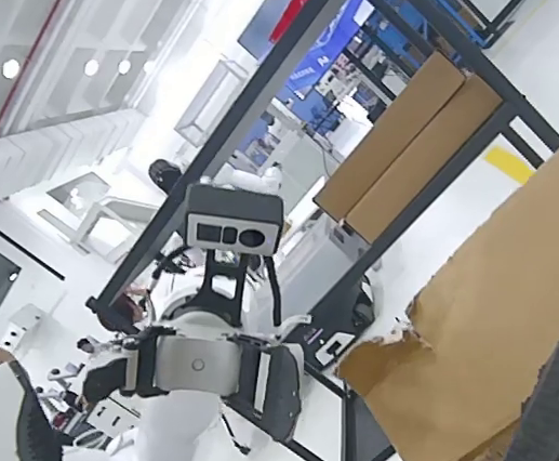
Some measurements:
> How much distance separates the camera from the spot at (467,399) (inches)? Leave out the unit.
13.5
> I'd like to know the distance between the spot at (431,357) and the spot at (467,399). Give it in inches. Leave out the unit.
1.6
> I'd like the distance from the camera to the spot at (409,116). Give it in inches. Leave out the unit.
32.8
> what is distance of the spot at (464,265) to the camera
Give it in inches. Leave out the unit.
14.6
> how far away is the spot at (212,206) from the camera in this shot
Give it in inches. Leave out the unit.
13.9
